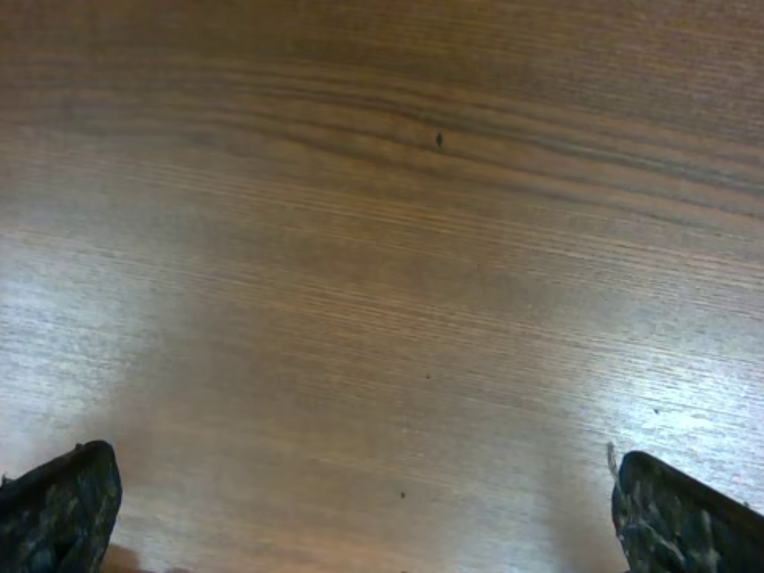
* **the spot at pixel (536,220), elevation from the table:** 0.000 m.
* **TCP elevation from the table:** 0.162 m.
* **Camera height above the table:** 0.237 m.
